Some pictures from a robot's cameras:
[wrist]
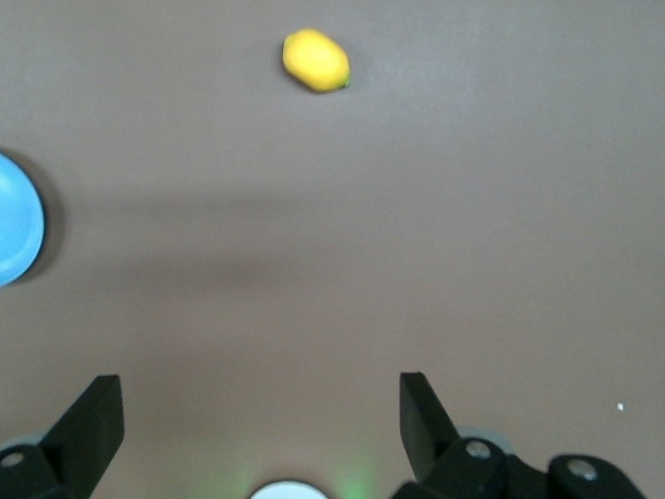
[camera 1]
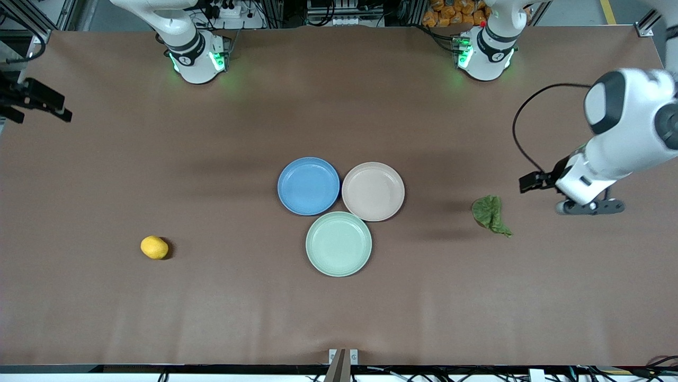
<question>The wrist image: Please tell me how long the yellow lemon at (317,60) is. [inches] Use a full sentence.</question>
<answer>A ruler laid along the yellow lemon at (317,60) would read about 3.6 inches.</answer>
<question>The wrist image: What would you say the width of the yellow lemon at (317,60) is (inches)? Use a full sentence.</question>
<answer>Edge to edge, the yellow lemon at (317,60) spans 2.5 inches.</answer>
